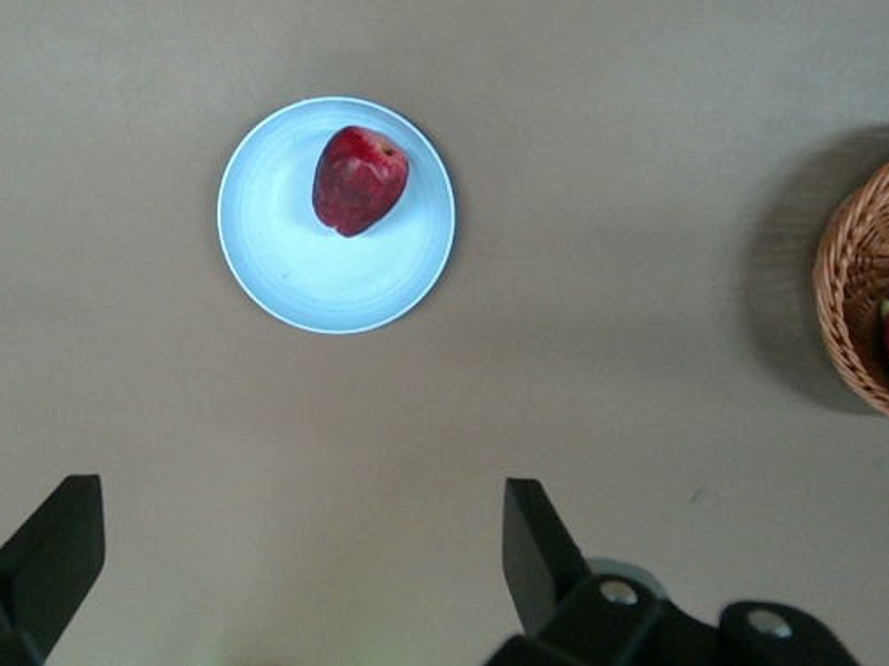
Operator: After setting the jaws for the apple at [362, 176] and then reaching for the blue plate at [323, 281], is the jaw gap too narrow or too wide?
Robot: too narrow
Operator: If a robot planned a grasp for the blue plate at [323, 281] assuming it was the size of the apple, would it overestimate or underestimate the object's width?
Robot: underestimate
